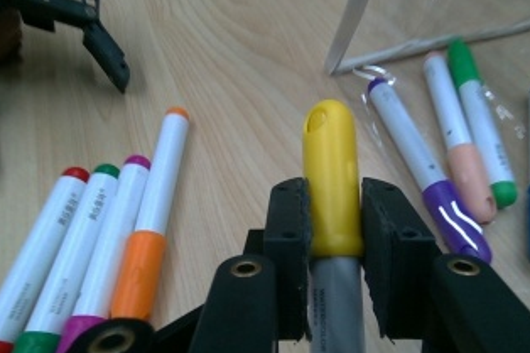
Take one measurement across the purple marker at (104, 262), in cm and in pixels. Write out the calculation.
True size ≈ 1.3 cm
Opposite edges: (91, 257), (118, 267)
Apparent size = √((118 - 91)² + (267 - 257)²) = 29 px
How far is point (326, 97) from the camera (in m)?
0.250
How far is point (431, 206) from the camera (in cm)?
18.8
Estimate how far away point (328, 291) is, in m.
0.090
